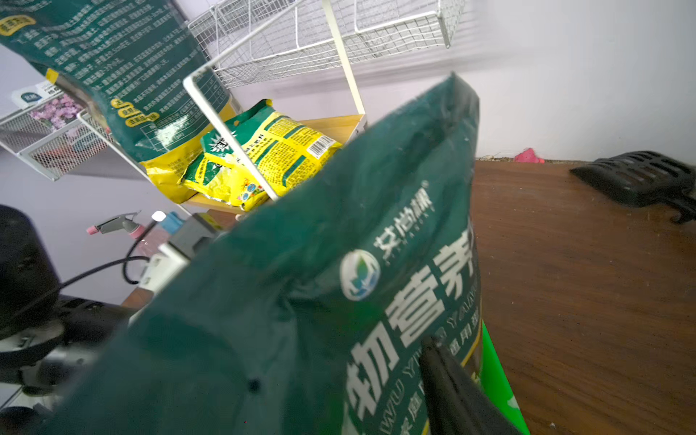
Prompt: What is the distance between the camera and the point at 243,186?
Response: 30.7 cm

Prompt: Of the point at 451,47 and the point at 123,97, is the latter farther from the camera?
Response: no

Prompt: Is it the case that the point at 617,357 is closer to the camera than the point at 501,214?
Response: yes

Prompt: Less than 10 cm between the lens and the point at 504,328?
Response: no

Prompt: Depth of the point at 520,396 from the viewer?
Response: 27.5 cm

